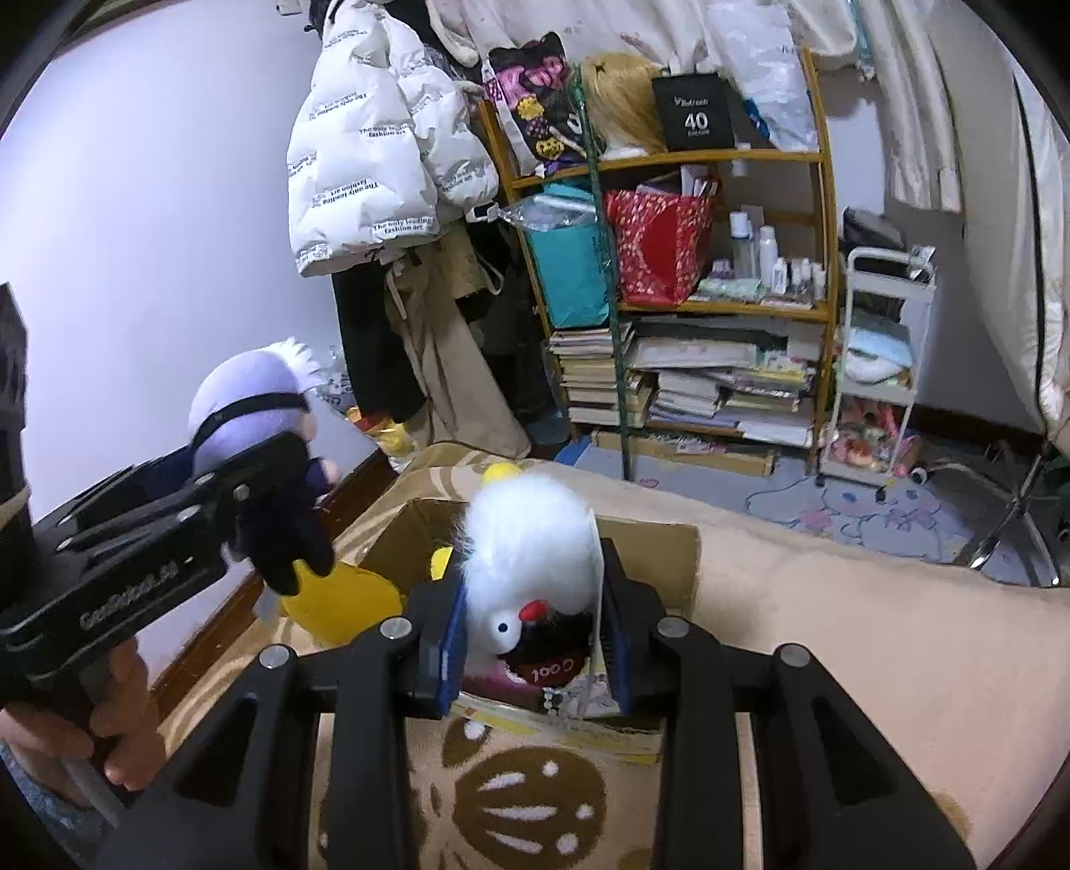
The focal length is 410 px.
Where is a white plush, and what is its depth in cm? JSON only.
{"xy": [529, 536], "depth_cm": 9.5}
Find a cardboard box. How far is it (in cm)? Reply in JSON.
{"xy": [659, 557], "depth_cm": 28.4}
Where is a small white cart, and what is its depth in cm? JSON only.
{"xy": [860, 282], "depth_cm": 53.6}
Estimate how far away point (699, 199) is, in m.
0.67
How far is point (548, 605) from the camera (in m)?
0.10
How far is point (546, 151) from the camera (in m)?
0.72
